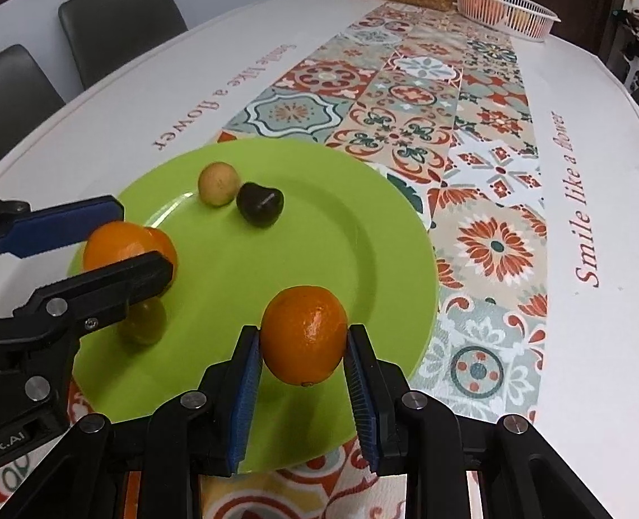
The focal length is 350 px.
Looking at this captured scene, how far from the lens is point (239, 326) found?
0.177 metres

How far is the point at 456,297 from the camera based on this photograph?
193 mm

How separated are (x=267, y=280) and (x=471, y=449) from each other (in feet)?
0.478

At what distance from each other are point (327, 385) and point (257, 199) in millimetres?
114

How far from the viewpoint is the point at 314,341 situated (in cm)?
10.8

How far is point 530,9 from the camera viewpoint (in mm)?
589

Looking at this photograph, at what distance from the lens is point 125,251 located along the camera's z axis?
0.124 metres

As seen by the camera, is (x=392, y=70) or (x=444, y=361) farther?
(x=392, y=70)

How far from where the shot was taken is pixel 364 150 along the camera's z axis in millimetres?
269

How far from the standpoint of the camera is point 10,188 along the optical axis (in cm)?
26.1

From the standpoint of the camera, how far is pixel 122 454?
0.201 ft

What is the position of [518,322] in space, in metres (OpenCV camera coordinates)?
(0.120, 0.039, 0.181)

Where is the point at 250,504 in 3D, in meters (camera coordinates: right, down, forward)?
(-0.030, 0.114, 0.128)

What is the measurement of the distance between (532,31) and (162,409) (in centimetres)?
88.4

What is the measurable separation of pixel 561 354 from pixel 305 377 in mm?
164

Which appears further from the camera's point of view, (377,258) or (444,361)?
(377,258)

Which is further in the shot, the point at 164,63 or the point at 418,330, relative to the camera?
the point at 164,63

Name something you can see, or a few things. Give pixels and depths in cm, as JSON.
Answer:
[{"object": "small green fruit", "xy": [143, 323], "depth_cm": 15.5}, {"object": "green plate", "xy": [343, 215], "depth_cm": 21.3}, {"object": "tan round fruit", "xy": [218, 183], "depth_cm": 21.1}, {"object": "orange", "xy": [119, 244], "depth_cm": 12.3}]
